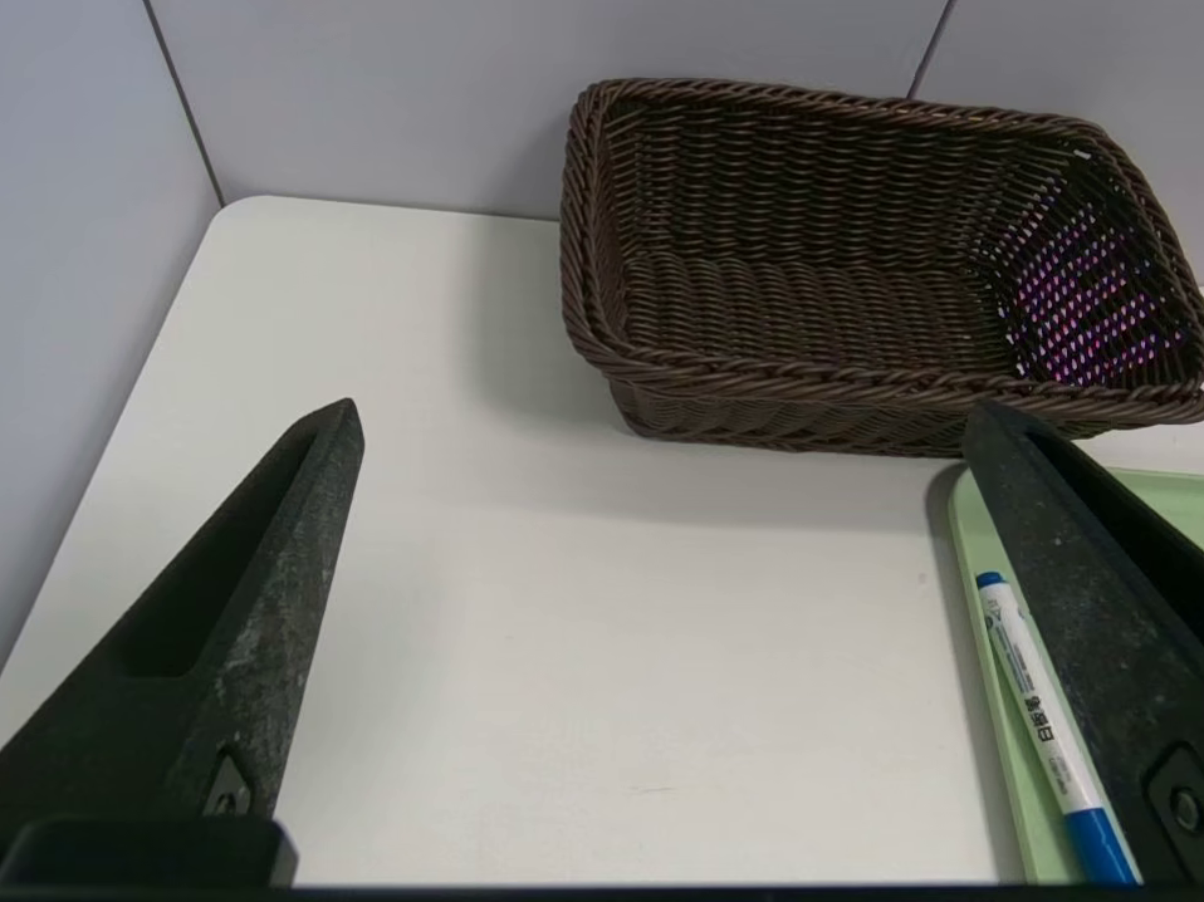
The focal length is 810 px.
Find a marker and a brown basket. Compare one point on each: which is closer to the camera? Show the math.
Marker: at (1037, 714), depth ~ 35.0 cm
Brown basket: at (875, 249), depth ~ 49.5 cm
Depths: 35.0 < 49.5
Answer: marker
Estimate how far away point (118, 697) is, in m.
0.070
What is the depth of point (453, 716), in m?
0.343
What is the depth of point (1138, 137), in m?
0.449
